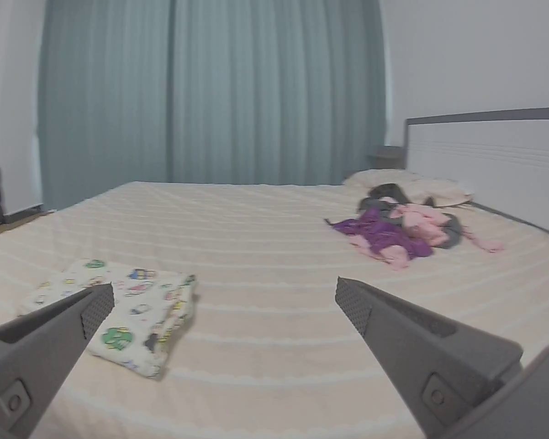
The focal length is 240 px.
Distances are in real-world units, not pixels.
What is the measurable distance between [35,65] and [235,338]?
286.8 centimetres

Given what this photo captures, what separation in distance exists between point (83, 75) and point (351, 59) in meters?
2.33

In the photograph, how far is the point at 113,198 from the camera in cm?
104.8

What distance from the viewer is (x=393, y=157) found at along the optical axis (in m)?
1.69

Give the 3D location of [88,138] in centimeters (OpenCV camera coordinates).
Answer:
(-161.4, -65.4, 157.0)

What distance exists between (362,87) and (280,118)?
28.67 inches

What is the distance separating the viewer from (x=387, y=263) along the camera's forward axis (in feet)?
2.03

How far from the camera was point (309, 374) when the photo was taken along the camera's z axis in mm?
315

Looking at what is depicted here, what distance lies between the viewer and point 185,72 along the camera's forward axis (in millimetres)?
1496

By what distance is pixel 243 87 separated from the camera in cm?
158.7

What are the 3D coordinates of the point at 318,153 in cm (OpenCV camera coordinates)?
(35.2, -49.5, 180.8)

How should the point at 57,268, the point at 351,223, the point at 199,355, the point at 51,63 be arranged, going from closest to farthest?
the point at 199,355 → the point at 57,268 → the point at 351,223 → the point at 51,63

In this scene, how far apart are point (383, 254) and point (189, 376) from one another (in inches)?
20.46

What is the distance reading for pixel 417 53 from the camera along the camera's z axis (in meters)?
1.27

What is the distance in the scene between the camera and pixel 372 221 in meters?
0.75

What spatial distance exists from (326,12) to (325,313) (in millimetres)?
2067

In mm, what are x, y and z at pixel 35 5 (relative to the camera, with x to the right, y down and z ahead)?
(-2251, -2014, 898)

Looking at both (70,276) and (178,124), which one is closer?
(70,276)

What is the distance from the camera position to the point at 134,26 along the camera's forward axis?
130.5 centimetres

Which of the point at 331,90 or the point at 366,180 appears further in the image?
the point at 331,90

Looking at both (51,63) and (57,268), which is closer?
(57,268)

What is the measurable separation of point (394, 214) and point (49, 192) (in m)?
2.77

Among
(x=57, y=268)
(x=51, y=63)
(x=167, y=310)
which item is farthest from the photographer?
(x=51, y=63)
